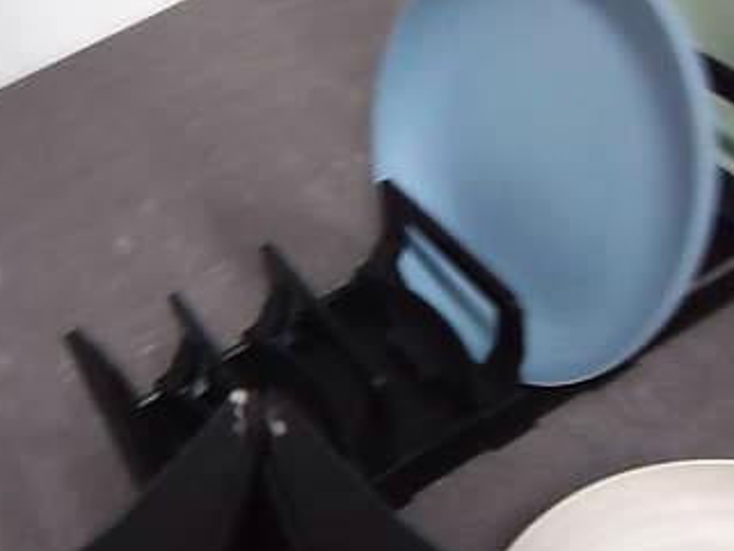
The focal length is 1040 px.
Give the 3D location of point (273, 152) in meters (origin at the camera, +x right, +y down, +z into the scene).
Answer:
(-0.060, -0.080, 0.666)

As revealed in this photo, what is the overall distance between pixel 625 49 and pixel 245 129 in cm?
30.8

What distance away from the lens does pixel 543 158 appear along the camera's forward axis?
482 millimetres

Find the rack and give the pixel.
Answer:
(355, 369)

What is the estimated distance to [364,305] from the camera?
1.775ft

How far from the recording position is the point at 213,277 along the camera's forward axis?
1.951ft

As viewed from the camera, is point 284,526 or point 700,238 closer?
point 284,526

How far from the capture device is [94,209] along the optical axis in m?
0.652

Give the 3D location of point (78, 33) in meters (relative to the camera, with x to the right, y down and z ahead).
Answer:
(-0.224, -0.189, 0.783)

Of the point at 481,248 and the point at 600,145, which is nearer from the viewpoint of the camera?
the point at 600,145

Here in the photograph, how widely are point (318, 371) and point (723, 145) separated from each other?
0.781 feet

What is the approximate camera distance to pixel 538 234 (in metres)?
0.486

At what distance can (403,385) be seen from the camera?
50.6 centimetres

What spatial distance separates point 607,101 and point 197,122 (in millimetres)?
331

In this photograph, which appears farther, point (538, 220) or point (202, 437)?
point (538, 220)

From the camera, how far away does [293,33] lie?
2.479ft

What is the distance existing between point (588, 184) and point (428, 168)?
0.319 feet

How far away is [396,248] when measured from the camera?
0.540 metres
